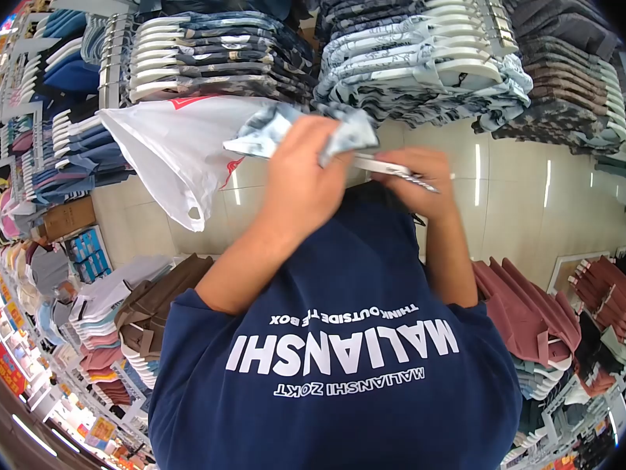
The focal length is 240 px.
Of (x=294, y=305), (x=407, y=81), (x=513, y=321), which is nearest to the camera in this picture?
(x=294, y=305)

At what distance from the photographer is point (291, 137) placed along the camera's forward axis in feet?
0.714

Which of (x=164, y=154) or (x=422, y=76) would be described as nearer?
(x=422, y=76)

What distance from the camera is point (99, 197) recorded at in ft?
6.051

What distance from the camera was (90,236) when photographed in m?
1.957

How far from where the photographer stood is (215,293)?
0.299 metres

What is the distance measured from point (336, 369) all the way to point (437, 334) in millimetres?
112

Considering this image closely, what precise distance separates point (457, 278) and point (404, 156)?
20.3 centimetres

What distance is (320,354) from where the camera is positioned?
18.9cm

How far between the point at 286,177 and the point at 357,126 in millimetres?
83

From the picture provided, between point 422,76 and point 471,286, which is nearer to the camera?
point 422,76

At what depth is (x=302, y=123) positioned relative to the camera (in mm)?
217

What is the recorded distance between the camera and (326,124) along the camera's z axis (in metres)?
0.214

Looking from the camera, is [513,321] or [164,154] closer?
[164,154]

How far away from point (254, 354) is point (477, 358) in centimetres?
23.6

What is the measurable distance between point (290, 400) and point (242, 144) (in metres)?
0.322

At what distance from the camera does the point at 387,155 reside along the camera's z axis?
269 mm

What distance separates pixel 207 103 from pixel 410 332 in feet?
1.592

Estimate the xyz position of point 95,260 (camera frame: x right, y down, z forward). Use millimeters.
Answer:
(-2511, 285, 1943)

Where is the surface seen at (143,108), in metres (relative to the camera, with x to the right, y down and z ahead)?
(-0.263, -0.200, 0.271)

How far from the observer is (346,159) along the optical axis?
225mm

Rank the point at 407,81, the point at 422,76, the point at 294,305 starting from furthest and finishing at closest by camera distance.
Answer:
the point at 407,81
the point at 422,76
the point at 294,305

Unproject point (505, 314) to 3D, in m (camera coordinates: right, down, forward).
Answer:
(0.711, 0.287, 0.640)
